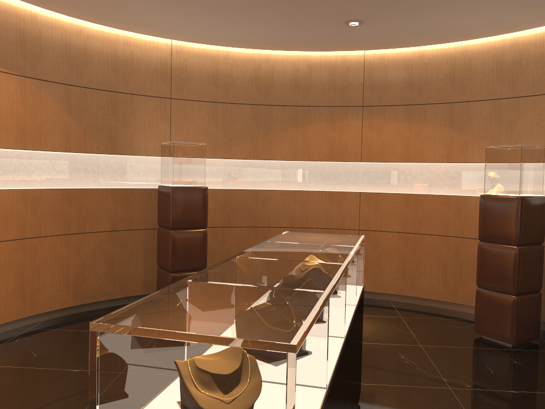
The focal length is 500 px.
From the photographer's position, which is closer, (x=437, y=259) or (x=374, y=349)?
(x=374, y=349)

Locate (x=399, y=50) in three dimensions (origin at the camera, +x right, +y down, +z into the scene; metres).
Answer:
(1.66, -2.00, 6.52)

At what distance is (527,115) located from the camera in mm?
5634

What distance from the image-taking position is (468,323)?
578 centimetres

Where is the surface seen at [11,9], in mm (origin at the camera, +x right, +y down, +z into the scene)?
(-2584, -1926, 4949)

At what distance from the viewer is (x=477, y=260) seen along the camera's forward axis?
5.27m

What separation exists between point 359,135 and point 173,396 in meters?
5.75

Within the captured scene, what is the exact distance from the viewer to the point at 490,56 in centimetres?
592

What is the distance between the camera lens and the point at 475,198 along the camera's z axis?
6.09m

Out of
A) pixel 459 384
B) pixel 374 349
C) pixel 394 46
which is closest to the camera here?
pixel 459 384

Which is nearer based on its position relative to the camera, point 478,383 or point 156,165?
point 478,383

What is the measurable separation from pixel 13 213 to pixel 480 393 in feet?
15.1

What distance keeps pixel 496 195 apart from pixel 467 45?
2.11 metres

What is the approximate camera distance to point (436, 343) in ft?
16.6

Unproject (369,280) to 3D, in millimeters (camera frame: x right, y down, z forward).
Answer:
(1317, 1022, 6803)

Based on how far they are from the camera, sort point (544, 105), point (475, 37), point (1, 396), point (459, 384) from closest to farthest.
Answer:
point (1, 396), point (459, 384), point (544, 105), point (475, 37)

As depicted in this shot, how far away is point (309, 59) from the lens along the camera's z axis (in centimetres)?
679

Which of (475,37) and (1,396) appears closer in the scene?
(1,396)

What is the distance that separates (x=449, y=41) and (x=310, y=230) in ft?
9.73

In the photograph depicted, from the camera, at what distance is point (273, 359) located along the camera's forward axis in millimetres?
1295

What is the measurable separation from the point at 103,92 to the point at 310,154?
2.77 m

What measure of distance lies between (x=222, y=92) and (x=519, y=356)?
181 inches

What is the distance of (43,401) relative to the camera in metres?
3.59
